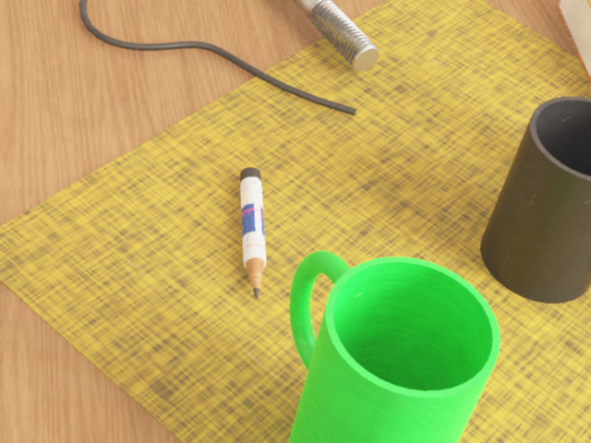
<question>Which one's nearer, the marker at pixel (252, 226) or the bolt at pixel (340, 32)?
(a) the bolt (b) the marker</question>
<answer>(b) the marker</answer>
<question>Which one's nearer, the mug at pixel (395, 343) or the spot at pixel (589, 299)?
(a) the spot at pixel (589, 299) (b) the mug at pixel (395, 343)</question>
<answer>(b) the mug at pixel (395, 343)</answer>
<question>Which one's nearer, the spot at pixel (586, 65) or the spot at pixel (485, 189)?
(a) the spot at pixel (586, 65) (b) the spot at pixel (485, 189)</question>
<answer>(b) the spot at pixel (485, 189)</answer>
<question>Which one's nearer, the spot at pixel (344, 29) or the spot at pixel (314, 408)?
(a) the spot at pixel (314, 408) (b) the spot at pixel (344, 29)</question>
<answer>(a) the spot at pixel (314, 408)</answer>
